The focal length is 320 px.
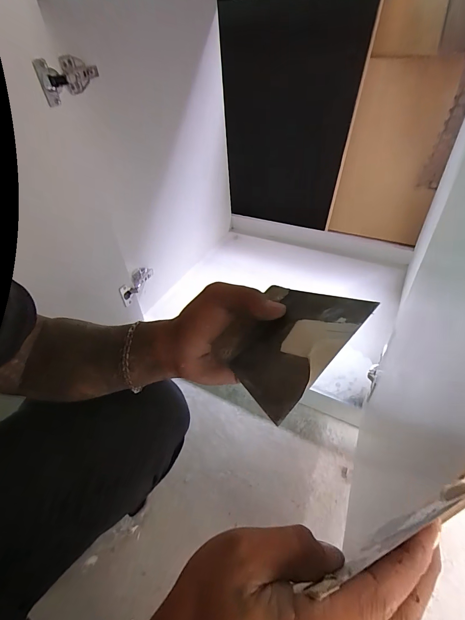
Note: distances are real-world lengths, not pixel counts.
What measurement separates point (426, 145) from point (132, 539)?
1.512 m

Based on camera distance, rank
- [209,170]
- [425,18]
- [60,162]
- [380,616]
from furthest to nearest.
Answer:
1. [209,170]
2. [425,18]
3. [60,162]
4. [380,616]

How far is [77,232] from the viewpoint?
2.502ft

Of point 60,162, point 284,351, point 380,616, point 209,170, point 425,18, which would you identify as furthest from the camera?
point 209,170

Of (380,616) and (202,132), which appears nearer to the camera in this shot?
(380,616)

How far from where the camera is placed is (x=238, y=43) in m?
1.030

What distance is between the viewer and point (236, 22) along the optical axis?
973 mm

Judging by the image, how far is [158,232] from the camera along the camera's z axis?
151.9 centimetres

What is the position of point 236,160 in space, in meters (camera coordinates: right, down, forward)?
(0.021, -0.749, 1.601)

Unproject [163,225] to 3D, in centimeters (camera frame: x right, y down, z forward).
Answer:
(-32.6, -39.6, 150.1)

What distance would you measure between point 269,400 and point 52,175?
713 mm

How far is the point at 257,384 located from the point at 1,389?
316 millimetres

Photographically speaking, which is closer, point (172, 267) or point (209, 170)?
point (209, 170)

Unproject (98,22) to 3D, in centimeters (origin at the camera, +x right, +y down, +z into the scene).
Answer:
(-24.7, -53.0, 58.9)

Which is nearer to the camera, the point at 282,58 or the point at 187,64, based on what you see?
the point at 187,64

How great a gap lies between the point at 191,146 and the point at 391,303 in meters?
0.940

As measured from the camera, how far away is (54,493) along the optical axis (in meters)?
0.366

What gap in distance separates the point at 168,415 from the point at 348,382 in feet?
1.529

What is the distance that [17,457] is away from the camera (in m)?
0.366

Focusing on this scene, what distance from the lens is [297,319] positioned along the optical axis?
257 mm

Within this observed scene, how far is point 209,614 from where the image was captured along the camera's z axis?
0.151 metres

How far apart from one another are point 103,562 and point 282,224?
1064 mm

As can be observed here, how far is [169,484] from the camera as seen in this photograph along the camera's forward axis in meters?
0.655
